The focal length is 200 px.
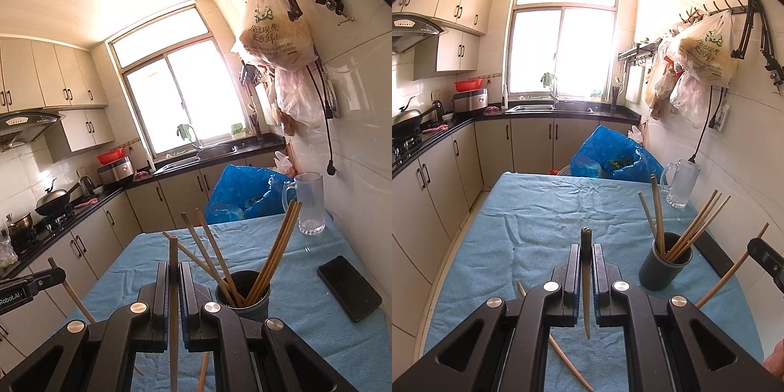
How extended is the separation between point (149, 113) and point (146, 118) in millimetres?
76

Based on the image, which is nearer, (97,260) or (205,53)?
(97,260)

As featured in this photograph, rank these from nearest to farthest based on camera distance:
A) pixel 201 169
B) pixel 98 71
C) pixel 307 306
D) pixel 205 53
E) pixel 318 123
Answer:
pixel 307 306 → pixel 318 123 → pixel 201 169 → pixel 205 53 → pixel 98 71

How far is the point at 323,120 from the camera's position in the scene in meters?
0.56

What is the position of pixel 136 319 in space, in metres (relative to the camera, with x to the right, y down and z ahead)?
(-0.021, 0.046, 0.063)

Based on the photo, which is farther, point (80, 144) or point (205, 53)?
point (205, 53)

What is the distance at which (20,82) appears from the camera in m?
0.91

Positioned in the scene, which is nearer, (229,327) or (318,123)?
(229,327)

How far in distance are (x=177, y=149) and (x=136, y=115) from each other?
630mm

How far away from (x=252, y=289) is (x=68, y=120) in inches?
76.79

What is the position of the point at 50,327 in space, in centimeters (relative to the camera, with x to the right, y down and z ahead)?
(-79.5, 72.4, 72.0)

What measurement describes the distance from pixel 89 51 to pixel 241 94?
6.270ft

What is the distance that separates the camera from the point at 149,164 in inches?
77.85

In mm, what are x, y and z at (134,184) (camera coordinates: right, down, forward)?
(-548, -108, 1754)

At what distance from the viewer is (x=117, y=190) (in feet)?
5.47

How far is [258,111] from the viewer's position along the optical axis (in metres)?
1.72

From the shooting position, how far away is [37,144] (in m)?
1.41

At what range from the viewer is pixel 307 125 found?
1.980ft

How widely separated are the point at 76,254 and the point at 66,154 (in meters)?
0.97

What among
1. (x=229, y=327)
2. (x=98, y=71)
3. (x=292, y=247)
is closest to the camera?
(x=229, y=327)

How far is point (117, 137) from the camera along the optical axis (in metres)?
2.18

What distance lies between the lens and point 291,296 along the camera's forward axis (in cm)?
32.2

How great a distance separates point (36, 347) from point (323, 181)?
1.66 meters
